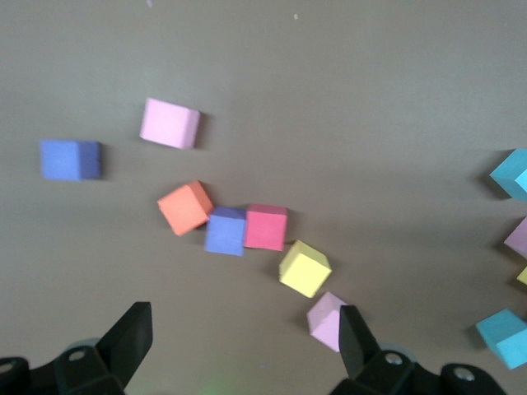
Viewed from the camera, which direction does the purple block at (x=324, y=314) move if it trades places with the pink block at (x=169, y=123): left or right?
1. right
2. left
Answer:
2
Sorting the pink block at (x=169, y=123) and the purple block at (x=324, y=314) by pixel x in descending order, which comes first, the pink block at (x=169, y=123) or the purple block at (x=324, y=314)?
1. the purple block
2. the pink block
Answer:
1
